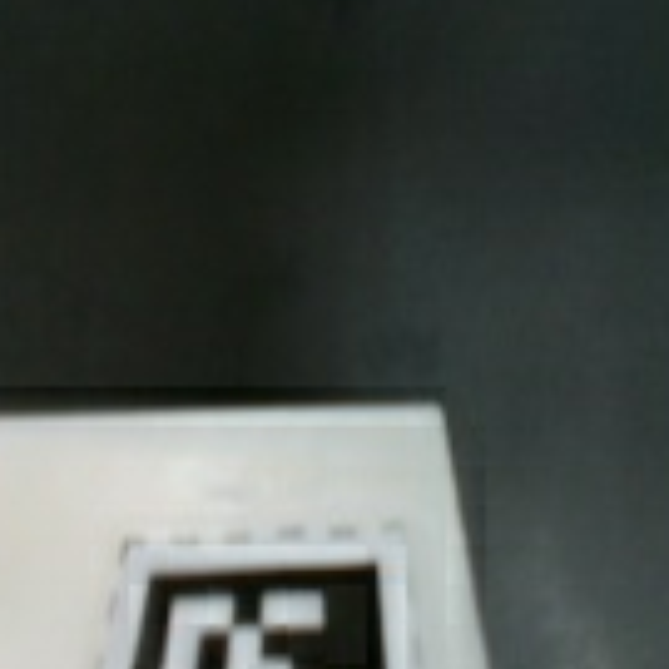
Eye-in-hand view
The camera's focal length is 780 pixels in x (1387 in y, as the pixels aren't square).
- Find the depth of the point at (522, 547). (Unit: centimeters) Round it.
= 15
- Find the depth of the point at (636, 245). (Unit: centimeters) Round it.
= 14
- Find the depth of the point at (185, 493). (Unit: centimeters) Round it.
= 10
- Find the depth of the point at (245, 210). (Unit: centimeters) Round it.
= 14
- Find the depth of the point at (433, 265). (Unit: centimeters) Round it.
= 14
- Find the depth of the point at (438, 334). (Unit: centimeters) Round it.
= 14
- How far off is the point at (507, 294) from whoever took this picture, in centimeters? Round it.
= 14
